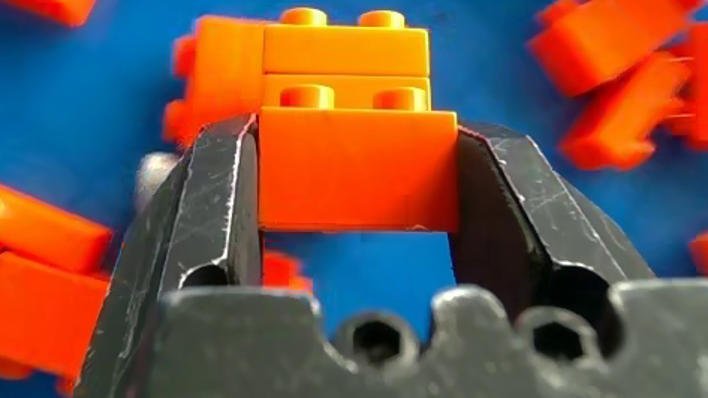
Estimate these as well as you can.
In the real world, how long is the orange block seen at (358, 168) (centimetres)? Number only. 3.1
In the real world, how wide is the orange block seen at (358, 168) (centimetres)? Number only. 1.9
